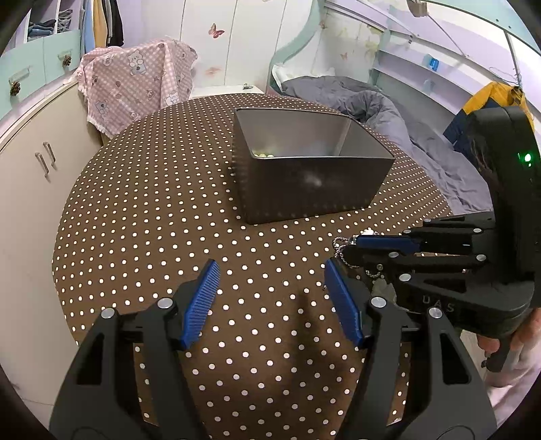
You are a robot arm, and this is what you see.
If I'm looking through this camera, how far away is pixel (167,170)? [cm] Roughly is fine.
approximately 21 cm
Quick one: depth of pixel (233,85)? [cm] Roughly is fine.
approximately 151 cm
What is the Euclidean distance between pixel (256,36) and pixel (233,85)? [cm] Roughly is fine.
approximately 48 cm
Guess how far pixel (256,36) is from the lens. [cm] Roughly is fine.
approximately 123 cm
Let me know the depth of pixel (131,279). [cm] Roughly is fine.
approximately 13 cm
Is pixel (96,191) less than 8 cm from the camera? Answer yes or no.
no
